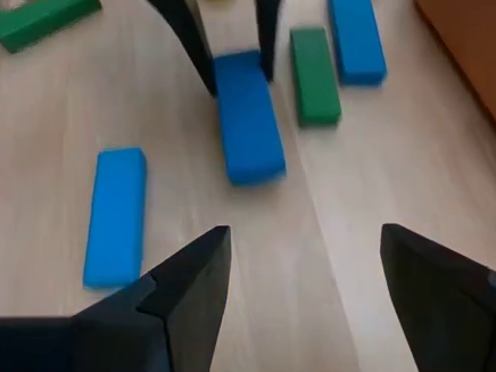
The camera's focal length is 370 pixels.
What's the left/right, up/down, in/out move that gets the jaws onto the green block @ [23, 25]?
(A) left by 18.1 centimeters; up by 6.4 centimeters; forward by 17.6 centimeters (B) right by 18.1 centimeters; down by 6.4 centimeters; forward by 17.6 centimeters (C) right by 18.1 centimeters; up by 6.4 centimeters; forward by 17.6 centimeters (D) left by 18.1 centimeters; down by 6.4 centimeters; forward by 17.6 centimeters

(A)

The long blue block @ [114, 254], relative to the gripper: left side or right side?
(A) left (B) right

(A)

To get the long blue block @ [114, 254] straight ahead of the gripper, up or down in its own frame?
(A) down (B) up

(A)

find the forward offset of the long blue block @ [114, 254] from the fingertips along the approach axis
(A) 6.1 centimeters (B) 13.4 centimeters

(A)

